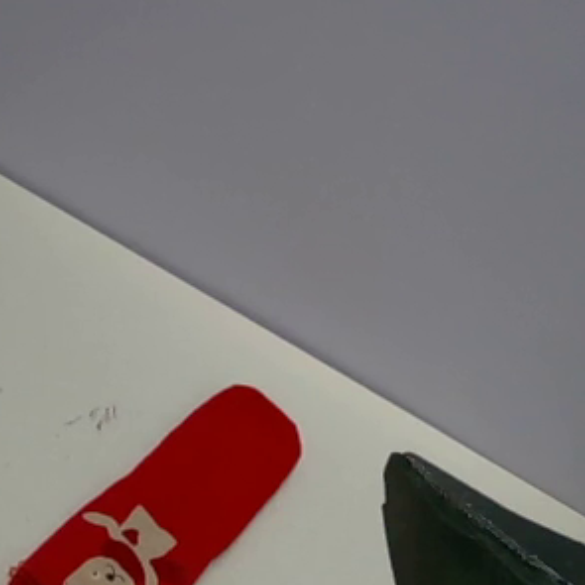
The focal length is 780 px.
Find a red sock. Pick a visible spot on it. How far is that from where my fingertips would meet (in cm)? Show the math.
Where the fingertips would meet: at (158, 466), depth ≈ 14.9 cm
Red sock: at (123, 562), depth ≈ 46.9 cm
Forward = object depth − fingertip depth = 46.9 − 14.9 = 32.0 cm
Right of the fingertips ≈ -3.4 cm
Down from the fingertips ≈ 9.6 cm
Distance = √(forward² + right² + down²) = √(32.0² + (-3.4)² + 9.6²) = 33.6 cm
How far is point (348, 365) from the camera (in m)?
0.67
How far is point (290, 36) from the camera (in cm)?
51.4
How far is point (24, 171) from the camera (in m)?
0.64
